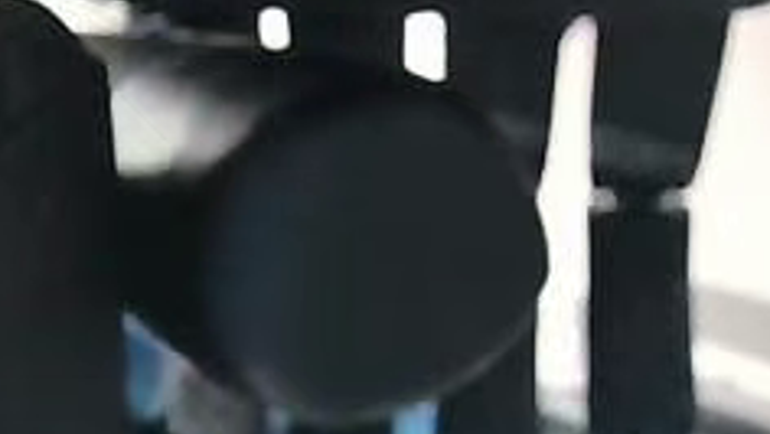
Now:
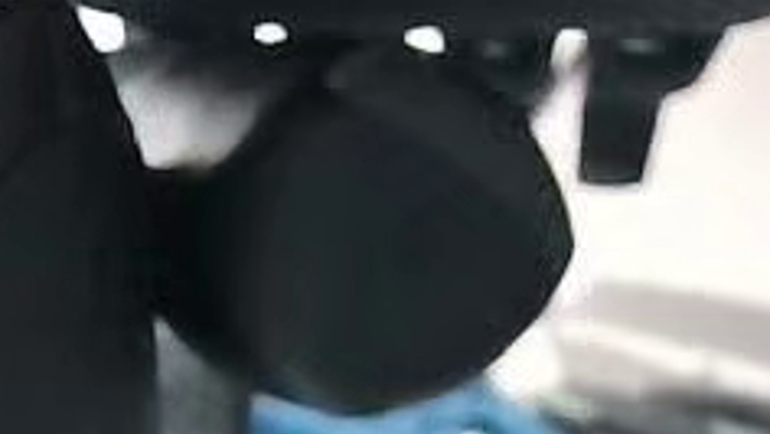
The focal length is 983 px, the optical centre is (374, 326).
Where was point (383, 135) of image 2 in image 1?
moved
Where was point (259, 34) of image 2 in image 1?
moved
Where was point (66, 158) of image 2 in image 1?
on the gripper
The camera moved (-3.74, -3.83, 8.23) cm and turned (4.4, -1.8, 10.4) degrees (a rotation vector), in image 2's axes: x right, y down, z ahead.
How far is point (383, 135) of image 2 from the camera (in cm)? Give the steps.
Match in image 1: it moved, so can't triangulate
Depth by eye: about 8.5 cm
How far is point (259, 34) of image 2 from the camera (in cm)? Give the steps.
Match in image 1: it moved, so can't triangulate
Depth by eye: about 8.9 cm
